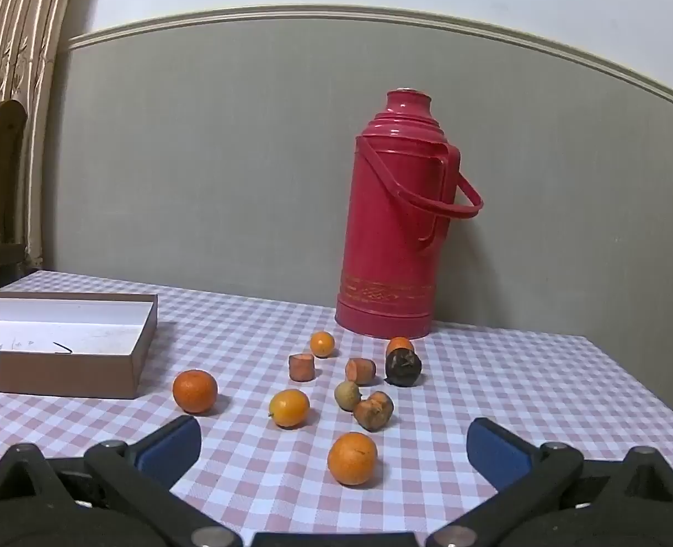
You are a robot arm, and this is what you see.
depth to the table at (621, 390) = 18.3 in
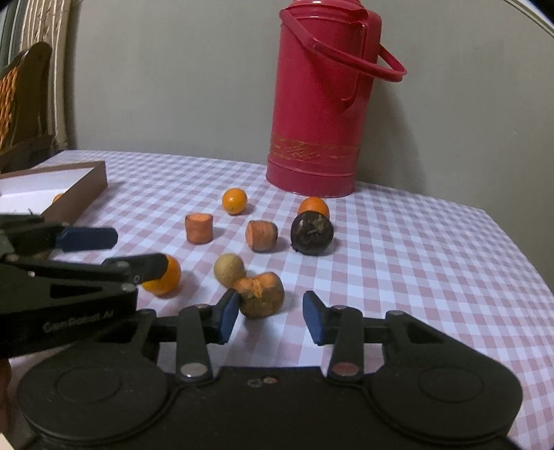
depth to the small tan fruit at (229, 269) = 7.6 in
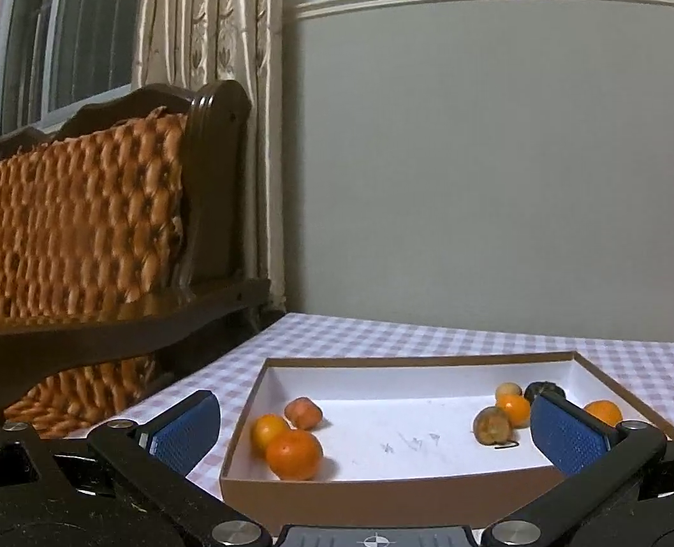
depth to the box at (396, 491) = 10.4 in
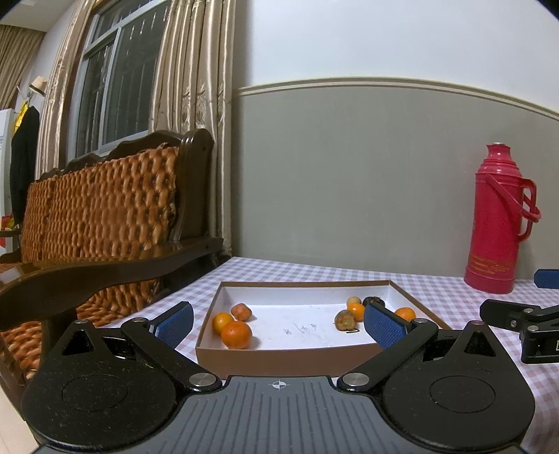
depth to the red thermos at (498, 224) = 17.9 in
